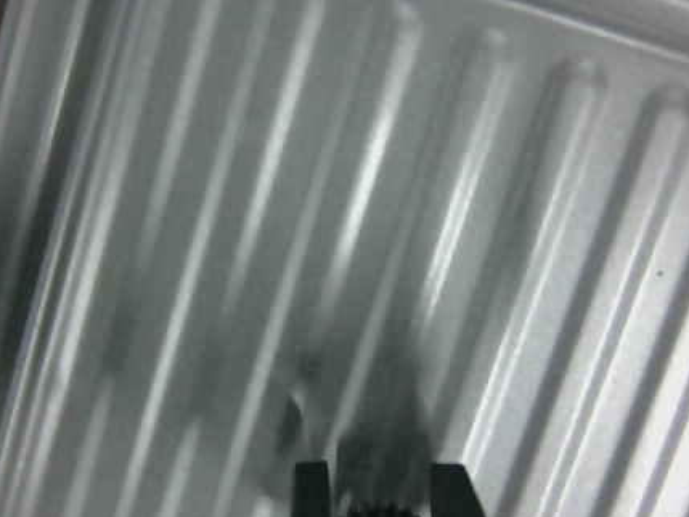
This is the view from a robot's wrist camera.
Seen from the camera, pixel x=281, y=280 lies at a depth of 158 mm.
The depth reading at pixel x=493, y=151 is 155 mm.
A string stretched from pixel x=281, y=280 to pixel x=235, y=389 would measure 26 mm.
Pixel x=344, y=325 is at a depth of 159 mm.
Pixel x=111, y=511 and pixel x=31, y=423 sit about 26 mm from each other.
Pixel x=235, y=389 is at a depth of 161 mm.
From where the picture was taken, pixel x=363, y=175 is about 155 mm away.
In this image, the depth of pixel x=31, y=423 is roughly 161 mm.
